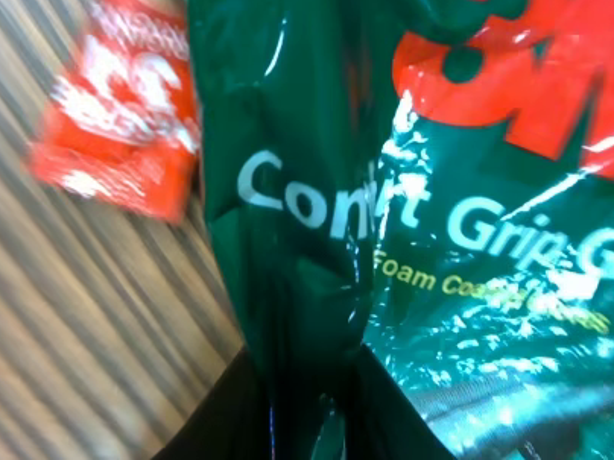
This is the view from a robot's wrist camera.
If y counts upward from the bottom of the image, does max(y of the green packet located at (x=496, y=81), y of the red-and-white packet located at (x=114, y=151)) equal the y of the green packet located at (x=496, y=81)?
yes
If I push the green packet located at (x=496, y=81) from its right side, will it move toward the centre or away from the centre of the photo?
toward the centre
